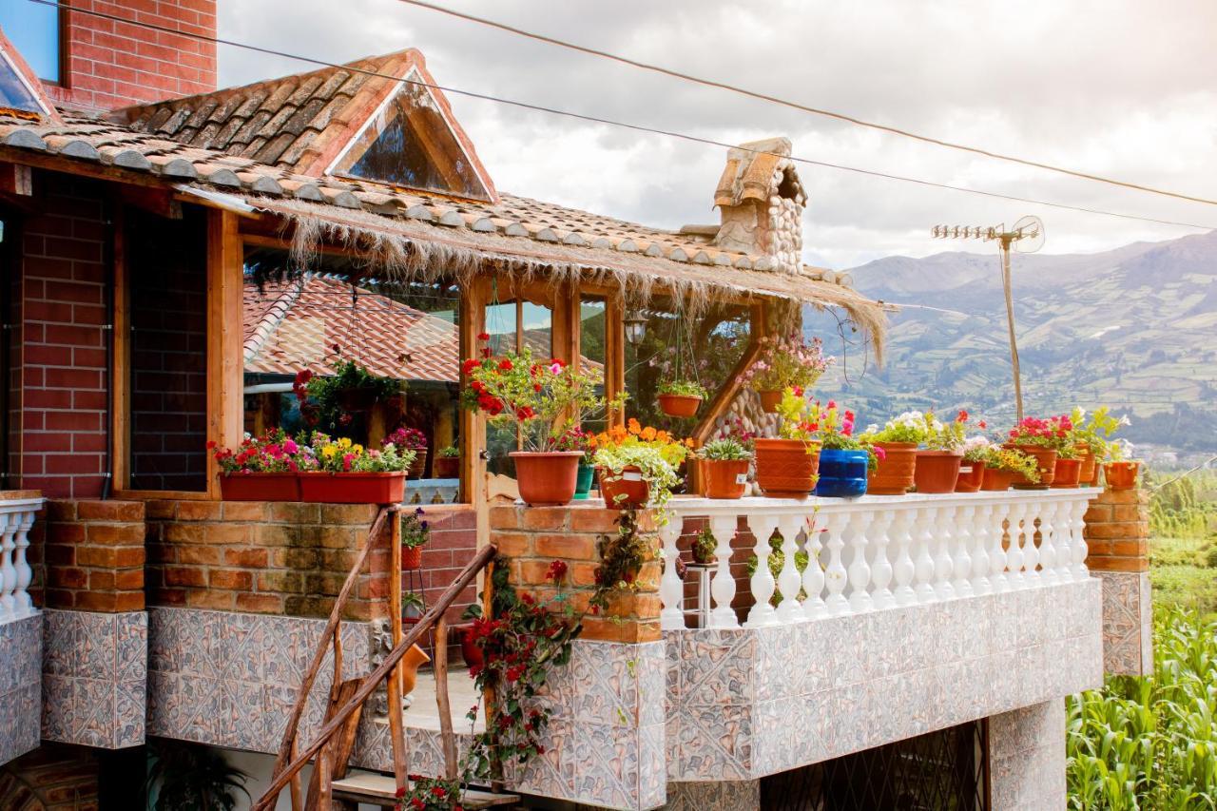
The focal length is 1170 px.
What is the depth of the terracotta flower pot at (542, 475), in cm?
559.0
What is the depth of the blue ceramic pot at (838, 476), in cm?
656.2
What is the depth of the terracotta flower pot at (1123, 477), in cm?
987.5
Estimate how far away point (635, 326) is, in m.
9.969
